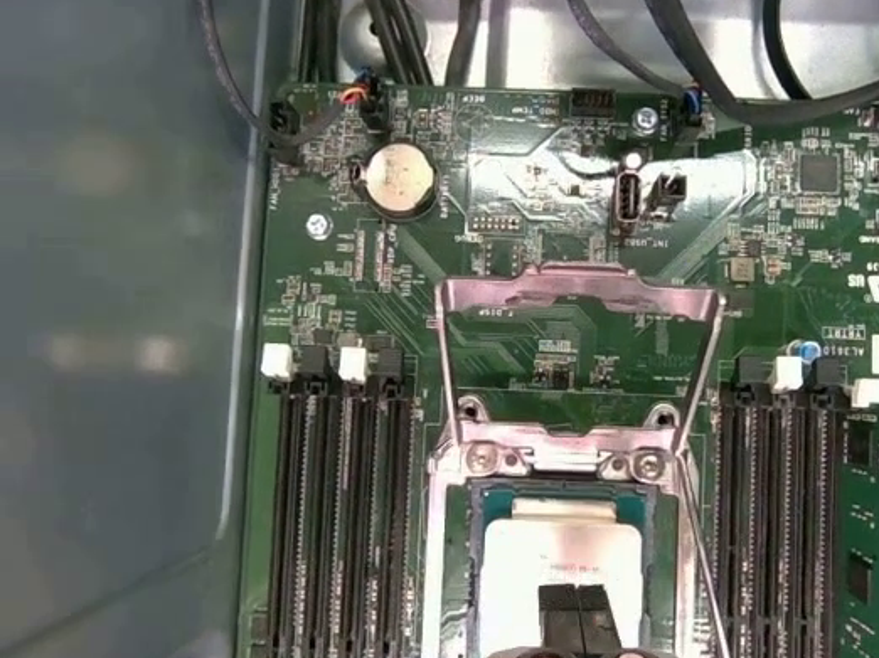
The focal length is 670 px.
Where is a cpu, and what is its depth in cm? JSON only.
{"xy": [556, 554], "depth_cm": 18.0}
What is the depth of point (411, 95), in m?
0.20
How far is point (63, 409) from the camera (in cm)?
11.9
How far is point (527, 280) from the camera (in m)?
0.14
